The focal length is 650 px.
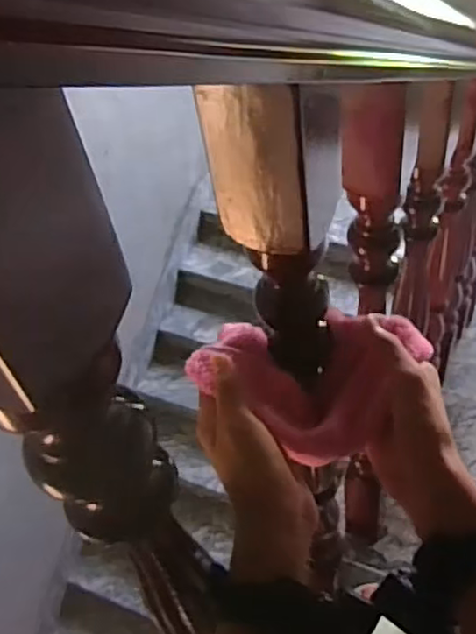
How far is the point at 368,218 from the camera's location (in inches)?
23.42

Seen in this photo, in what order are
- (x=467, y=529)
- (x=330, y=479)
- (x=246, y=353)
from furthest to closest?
(x=330, y=479), (x=246, y=353), (x=467, y=529)

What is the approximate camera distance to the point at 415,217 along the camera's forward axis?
784mm

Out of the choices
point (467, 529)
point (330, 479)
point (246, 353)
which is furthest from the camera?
point (330, 479)

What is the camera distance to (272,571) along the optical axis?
1.222 feet

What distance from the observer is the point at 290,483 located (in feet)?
1.275

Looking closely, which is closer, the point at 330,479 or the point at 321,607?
the point at 321,607

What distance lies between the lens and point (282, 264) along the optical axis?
0.427 meters

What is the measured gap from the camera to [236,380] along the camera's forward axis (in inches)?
16.65

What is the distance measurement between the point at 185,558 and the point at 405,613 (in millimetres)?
151

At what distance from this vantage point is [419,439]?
406mm

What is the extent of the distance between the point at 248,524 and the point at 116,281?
0.210 metres

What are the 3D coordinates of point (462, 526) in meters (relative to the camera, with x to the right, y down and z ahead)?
(0.137, 0.128, 0.377)

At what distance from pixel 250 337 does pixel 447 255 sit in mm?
666

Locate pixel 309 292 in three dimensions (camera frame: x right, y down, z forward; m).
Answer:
(0.049, -0.016, 0.442)

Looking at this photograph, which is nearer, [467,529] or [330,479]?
[467,529]

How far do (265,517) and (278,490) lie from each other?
0.018 metres

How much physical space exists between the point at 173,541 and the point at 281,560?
0.064 meters

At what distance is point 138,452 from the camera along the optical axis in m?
0.269

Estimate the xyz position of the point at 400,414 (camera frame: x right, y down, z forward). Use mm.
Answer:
(107, 64, 419)

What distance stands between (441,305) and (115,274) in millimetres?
975

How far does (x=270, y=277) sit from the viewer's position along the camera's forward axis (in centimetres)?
44.4
